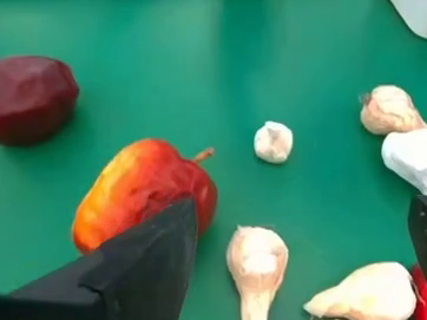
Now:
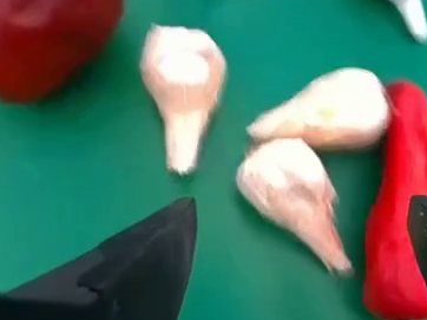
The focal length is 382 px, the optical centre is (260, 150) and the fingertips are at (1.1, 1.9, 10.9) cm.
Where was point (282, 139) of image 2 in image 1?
out of view
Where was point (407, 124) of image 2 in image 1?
out of view
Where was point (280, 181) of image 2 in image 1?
out of view
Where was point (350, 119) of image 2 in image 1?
[385, 310]
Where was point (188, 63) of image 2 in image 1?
[264, 261]
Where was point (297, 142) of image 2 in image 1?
out of view
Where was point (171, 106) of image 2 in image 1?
[248, 288]
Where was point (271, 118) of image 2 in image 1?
[324, 300]
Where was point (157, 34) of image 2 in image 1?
[241, 236]
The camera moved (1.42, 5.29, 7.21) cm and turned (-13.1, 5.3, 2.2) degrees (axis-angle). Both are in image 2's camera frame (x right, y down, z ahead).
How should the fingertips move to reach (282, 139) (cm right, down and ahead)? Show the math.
In image 1: out of view, so can't triangulate
Depth: about 18.1 cm
Right of the camera = (x - centre x) * depth / focal length = (282 - 260) * 18.1 / 382 = 1.0 cm
Down from the camera = (y - centre y) * depth / focal length = (139 - 150) * 18.1 / 382 = -0.5 cm
From the fingertips = (right, down, depth) - fingertips = (1.0, -0.5, 18.1) - (1.1, 1.9, 10.9) = (-0.1, -2.4, 7.2) cm
Would the fingertips close on that exact spot? no
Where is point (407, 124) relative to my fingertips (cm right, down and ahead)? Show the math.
In image 1: out of view, so can't triangulate
Depth: about 18.9 cm
Right of the camera = (x - centre x) * depth / focal length = (407 - 260) * 18.9 / 382 = 7.3 cm
Down from the camera = (y - centre y) * depth / focal length = (124 - 150) * 18.9 / 382 = -1.3 cm
From the fingertips = (right, down, depth) - fingertips = (7.3, -1.3, 18.9) - (1.1, 1.9, 10.9) = (6.2, -3.2, 8.0) cm
Would the fingertips close on that exact spot? no
